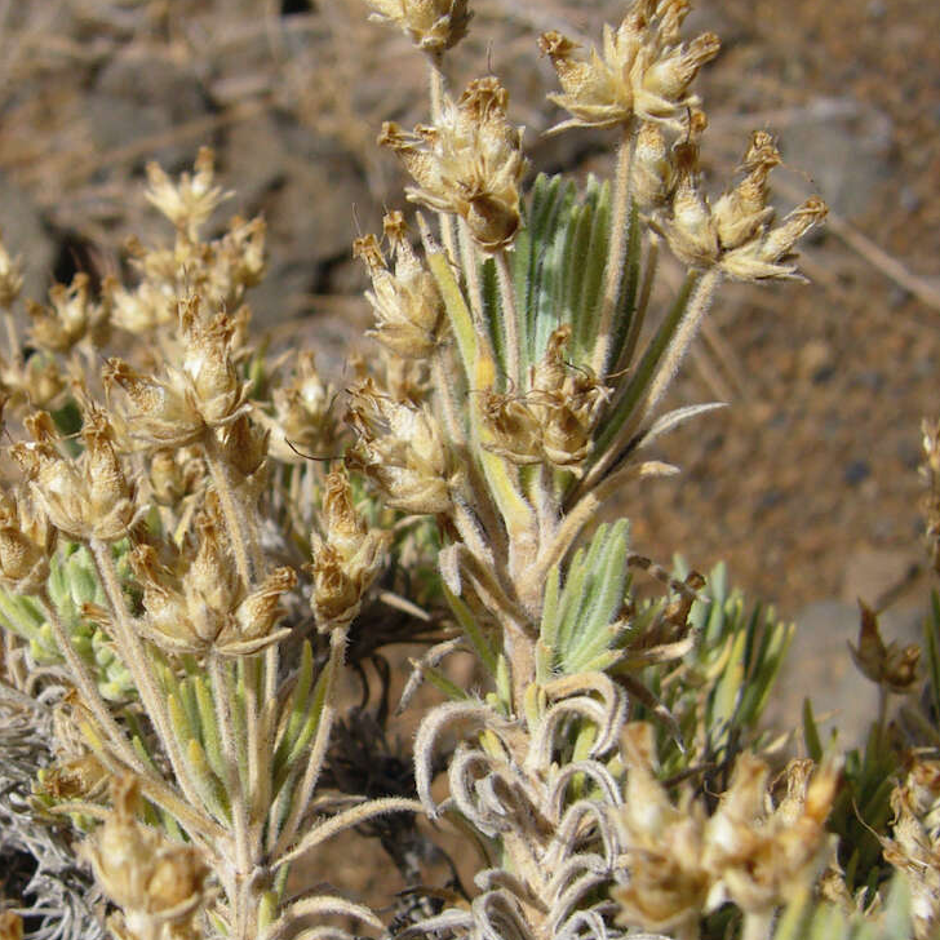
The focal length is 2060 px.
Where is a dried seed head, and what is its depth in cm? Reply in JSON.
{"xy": [659, 845], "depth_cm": 15.2}
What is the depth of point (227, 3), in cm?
73.5
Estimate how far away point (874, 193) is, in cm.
64.8
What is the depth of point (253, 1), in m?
0.731
